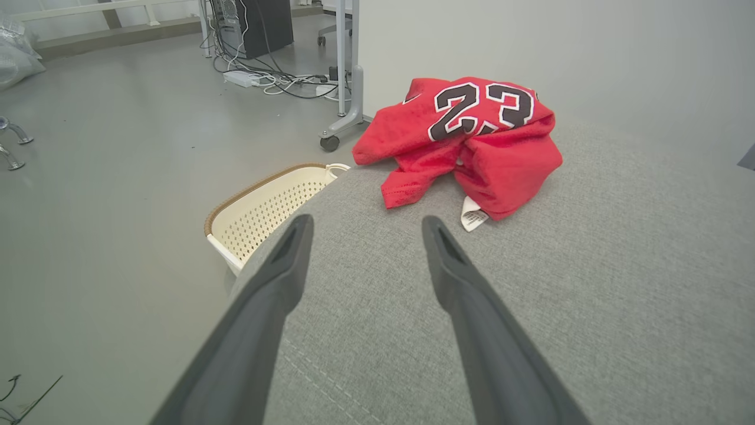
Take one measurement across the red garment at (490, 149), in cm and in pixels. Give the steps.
Real size ≈ 18.8 cm
Endpoints: (362, 135), (561, 157)
Apparent size = √((561 - 362)² + (157 - 135)²) = 200 px
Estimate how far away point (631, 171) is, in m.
0.291
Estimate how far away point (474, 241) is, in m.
0.221
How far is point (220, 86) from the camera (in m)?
1.401
